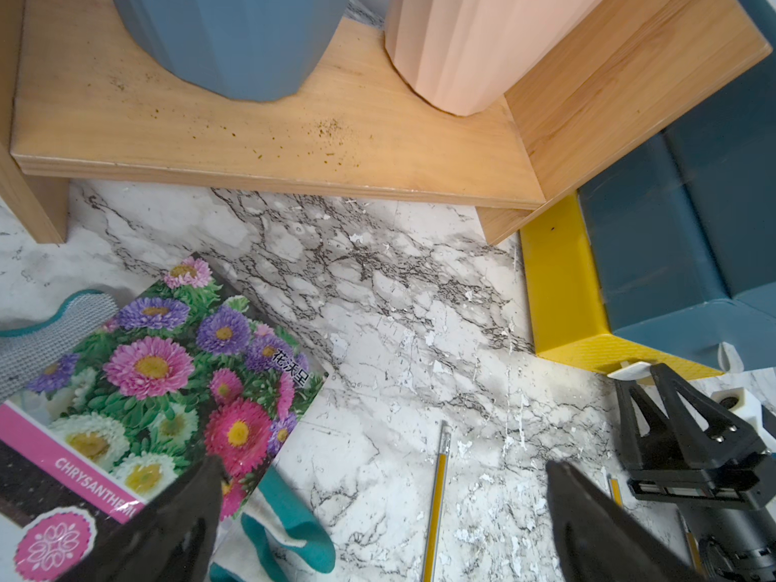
sideways alignment to the flower seed packet ... Left by 10cm
fingertip plane to the flower seed packet ... 8cm
